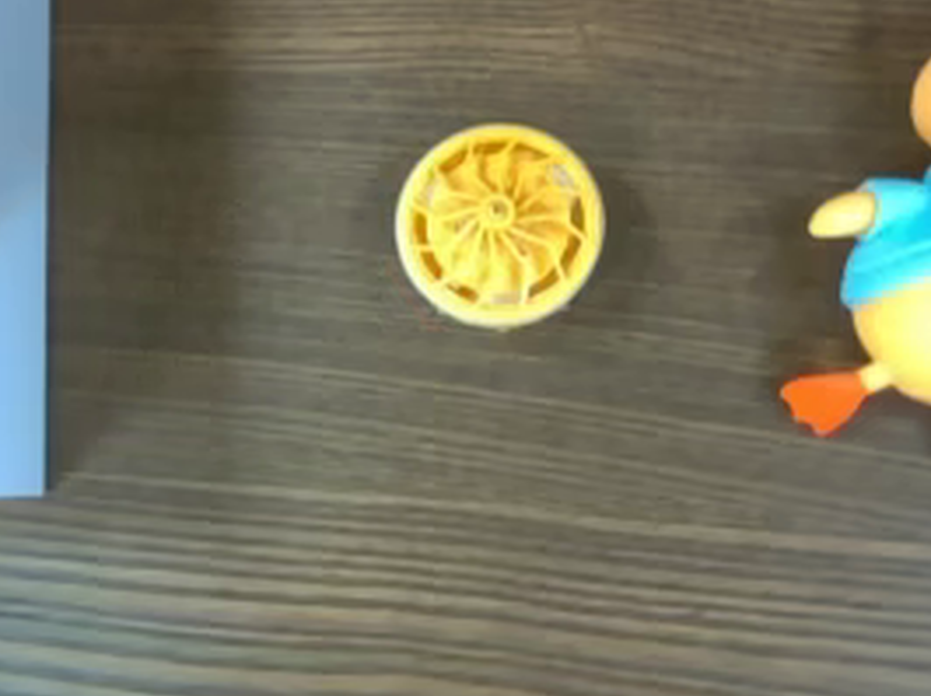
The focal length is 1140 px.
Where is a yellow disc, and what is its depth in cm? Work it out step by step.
Position in the image: (498, 225)
Edges: (397, 225), (600, 225)
Size in the image = 600 − 397 = 203 px
Real size ≈ 5.0 cm
Distance from the camera = focal length × real size ÷ size in the image = 1140 × 5.0 ÷ 203 = 28.1 cm
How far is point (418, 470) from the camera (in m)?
0.305
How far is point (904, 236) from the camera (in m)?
0.256
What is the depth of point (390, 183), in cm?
31.6
